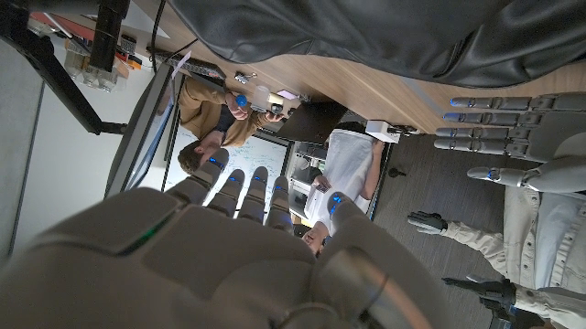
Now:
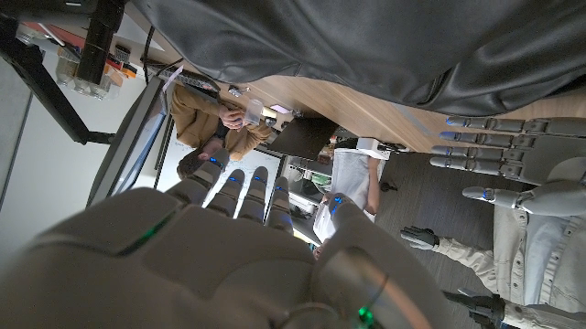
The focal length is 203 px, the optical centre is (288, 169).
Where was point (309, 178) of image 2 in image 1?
[316, 166]
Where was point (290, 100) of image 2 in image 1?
[298, 85]
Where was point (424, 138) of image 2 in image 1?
[436, 118]
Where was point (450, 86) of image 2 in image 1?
[470, 53]
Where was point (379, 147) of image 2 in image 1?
[389, 130]
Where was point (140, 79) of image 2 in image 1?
[145, 71]
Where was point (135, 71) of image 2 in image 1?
[140, 62]
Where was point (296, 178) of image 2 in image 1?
[302, 166]
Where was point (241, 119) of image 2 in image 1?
[247, 107]
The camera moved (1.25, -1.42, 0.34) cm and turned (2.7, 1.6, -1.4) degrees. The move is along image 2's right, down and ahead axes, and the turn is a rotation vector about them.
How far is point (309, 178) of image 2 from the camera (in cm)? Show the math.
Same point in image 1: (316, 166)
Lens distortion: small
With the camera's turn undone = (316, 166) rotated by (-2.7, -1.6, 1.4) degrees = (310, 176)
Disparity in y = 176 - 178 = -2 px, too small to triangulate
Depth ≈ 237.1 cm
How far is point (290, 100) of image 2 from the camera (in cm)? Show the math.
Same point in image 1: (298, 85)
Lens distortion: small, but non-square pixels can throw off triangulation
Depth ≈ 70.0 cm
